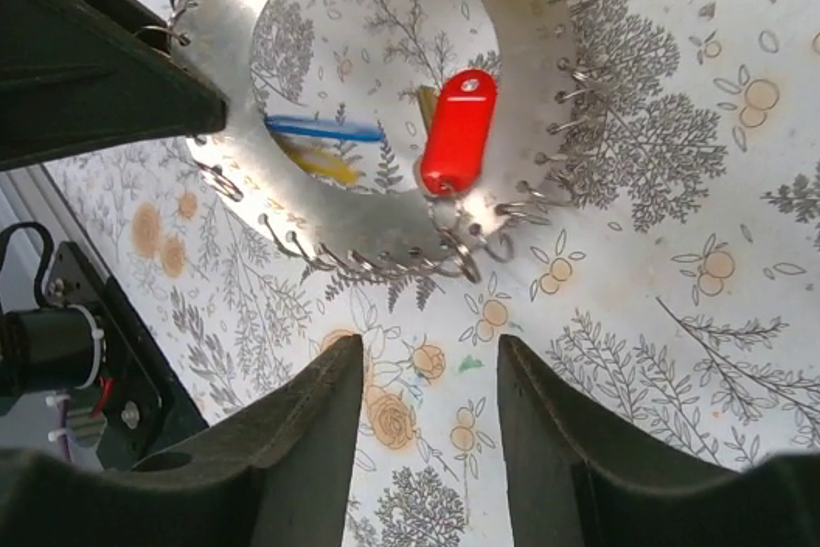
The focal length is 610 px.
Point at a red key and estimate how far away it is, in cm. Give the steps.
Pixel: (466, 103)
Opposite edges: (431, 126), (487, 138)
Size in the image = √((487 - 431)² + (138 - 126)²) = 57 px
Actual size ≈ 2.1 cm
Depth = focal length × actual size / size in the image = 610 × 2.1 / 57 = 22.5 cm
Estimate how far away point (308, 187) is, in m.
0.219
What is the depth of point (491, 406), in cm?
27.2
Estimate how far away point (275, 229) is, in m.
0.222
